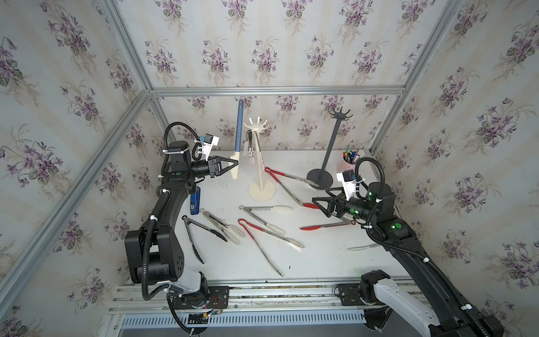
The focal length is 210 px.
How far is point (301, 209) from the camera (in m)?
0.975
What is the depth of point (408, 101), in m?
0.992
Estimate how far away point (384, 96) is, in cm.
102.8
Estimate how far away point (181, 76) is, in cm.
93.2
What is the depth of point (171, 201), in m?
0.522
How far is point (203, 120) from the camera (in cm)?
111.3
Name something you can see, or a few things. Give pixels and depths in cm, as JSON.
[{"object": "white utensil rack stand", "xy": [260, 191], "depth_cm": 104.4}, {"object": "pink pen cup", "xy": [349, 156], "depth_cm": 104.4}, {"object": "dark grey utensil rack stand", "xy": [321, 179], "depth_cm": 109.1}, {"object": "black tipped steel tongs", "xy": [188, 220], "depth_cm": 93.2}]
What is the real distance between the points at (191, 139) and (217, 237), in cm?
61.3
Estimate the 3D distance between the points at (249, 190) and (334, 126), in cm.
51.2
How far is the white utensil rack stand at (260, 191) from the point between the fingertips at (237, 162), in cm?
33.6
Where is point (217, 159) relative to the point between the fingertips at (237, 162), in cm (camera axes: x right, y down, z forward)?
-6.0, -1.1, -4.5
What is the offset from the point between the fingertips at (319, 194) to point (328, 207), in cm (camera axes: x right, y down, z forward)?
1.1, 3.0, -8.1
